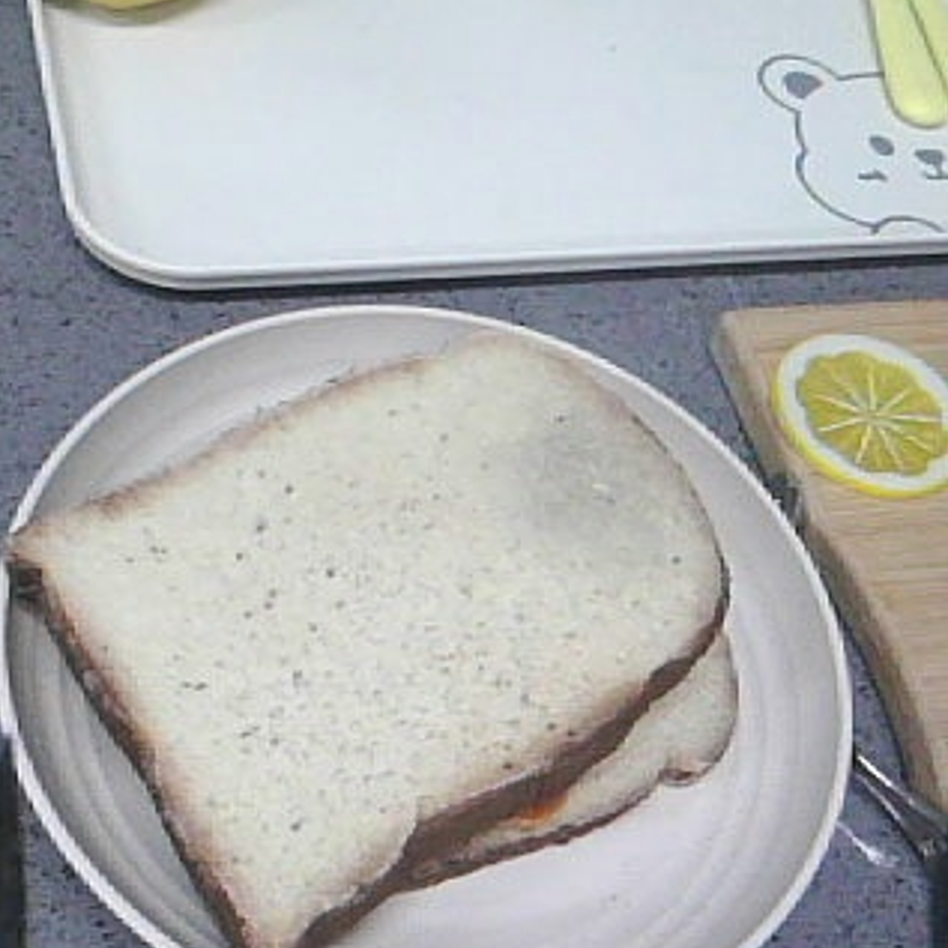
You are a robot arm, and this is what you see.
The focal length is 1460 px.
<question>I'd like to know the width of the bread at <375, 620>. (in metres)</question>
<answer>The estimated width of the bread at <375, 620> is 0.140 metres.</answer>
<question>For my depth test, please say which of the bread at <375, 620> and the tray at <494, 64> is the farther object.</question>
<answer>Of the bread at <375, 620> and the tray at <494, 64>, the one farther from the camera is the tray.</answer>
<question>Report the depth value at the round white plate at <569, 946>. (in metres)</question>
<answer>In camera coordinates, the round white plate at <569, 946> has a depth of 0.322 metres.</answer>
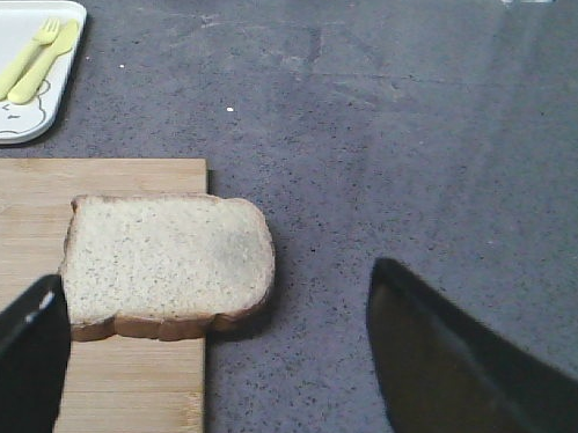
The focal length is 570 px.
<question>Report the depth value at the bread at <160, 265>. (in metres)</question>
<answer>In camera coordinates, the bread at <160, 265> has a depth of 0.363 metres.</answer>
